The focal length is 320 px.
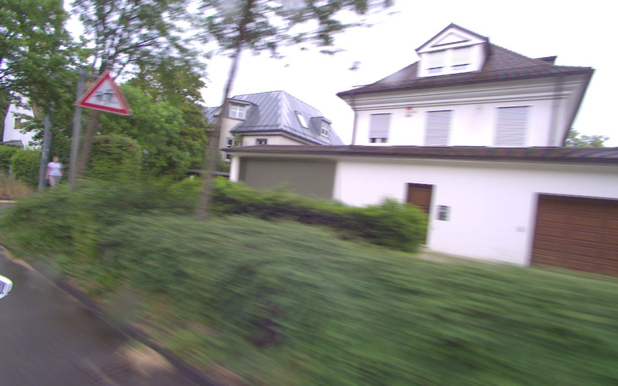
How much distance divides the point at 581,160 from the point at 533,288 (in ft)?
14.7

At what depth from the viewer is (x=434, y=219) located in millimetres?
11369

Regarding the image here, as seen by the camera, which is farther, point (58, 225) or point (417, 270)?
point (417, 270)

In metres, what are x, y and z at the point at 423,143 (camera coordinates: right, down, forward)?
(4.73, -2.34, 13.26)

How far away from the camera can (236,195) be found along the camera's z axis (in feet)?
28.2

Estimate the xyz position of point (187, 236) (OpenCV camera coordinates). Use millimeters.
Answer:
(-1559, 430, 4040)

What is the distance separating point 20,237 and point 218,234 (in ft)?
13.9

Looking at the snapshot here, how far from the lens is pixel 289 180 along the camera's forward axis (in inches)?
598

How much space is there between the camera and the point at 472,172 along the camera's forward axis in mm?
10747

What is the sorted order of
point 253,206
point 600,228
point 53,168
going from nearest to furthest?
point 253,206, point 600,228, point 53,168

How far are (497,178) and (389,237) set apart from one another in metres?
6.52

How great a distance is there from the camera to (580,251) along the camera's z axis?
30.7ft

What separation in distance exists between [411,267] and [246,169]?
1194 cm

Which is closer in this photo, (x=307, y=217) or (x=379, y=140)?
(x=307, y=217)

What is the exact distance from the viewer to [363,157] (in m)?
12.6

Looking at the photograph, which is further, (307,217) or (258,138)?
(258,138)

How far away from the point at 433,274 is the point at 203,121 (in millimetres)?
21874

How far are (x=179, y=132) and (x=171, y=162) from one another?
220 centimetres

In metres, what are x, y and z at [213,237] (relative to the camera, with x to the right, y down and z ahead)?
(-1.16, 0.42, 3.83)

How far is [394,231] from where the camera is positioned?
19.3 ft

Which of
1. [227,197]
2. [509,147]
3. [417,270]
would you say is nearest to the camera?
[417,270]

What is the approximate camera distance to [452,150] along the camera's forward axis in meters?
12.4

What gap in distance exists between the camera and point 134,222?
14.8ft
